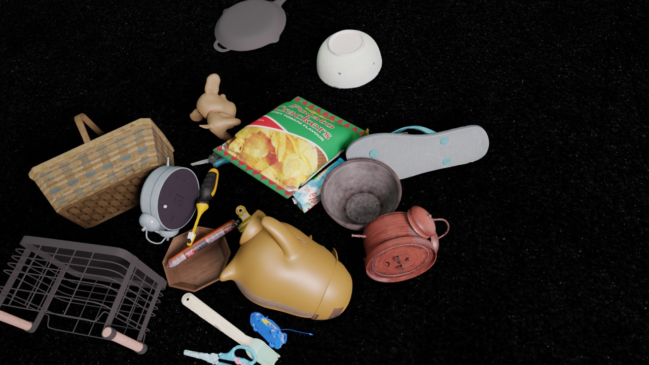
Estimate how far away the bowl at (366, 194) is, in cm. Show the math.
Edge pixels: (320, 194), (401, 194)
Physical size across the view: about 15.0 cm
Apparent size = 401 - 320 = 81 px
Focal length: about 470 px
Distance = focal length * physical size / apparent size = 470 * 15.0 / 81 = 87.0 cm
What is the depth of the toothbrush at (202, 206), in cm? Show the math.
Edge pixels: (217, 169), (187, 244)
Physical size across the view: about 15.9 cm
Apparent size = sqrt((217 - 187)^2 + (244 - 169)^2) = 81 px
Distance = focal length * physical size / apparent size = 470 * 15.9 / 81 = 92.3 cm
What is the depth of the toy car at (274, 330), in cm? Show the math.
Edge pixels: (253, 312), (311, 335)
Physical size across the view: about 10.6 cm
Apparent size = sqrt((311 - 253)^2 + (335 - 312)^2) = 62 px
Distance = focal length * physical size / apparent size = 470 * 10.6 / 62 = 80.4 cm
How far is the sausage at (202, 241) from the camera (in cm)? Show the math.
Edge pixels: (166, 265), (238, 220)
Physical size across the view: about 15.6 cm
Apparent size = sqrt((238 - 166)^2 + (265 - 220)^2) = 85 px
Distance = focal length * physical size / apparent size = 470 * 15.6 / 85 = 86.3 cm
